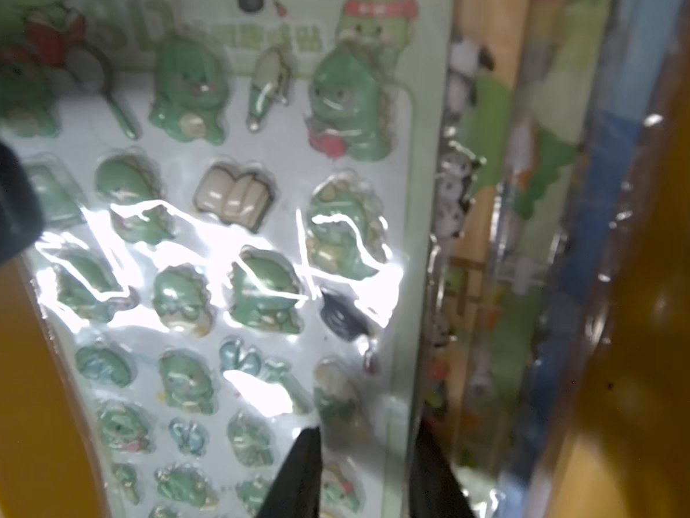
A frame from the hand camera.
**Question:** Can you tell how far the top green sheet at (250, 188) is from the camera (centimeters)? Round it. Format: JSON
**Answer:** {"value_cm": 8}

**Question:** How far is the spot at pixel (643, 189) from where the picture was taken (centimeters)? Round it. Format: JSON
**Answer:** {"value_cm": 6}

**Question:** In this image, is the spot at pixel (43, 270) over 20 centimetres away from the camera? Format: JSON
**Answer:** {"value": false}

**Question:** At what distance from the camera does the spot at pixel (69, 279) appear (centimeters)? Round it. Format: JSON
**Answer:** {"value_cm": 10}

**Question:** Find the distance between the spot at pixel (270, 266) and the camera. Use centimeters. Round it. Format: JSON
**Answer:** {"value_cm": 8}

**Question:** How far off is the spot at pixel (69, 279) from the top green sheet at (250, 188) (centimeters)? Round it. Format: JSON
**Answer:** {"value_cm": 5}

